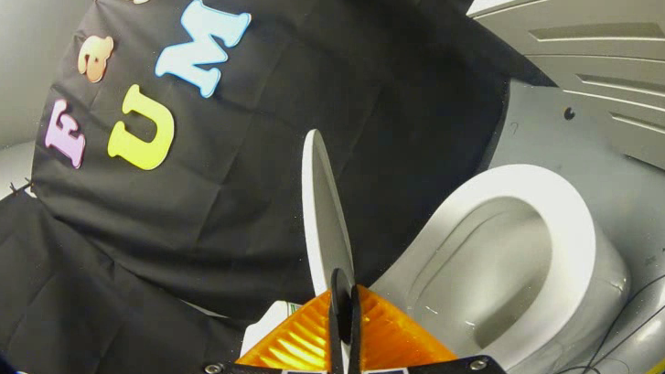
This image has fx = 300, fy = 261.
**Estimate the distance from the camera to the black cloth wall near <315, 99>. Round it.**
1.02 meters

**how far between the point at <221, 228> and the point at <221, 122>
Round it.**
0.45 meters

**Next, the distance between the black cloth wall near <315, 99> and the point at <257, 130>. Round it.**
0.24 meters

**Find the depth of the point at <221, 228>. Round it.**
1.08 meters

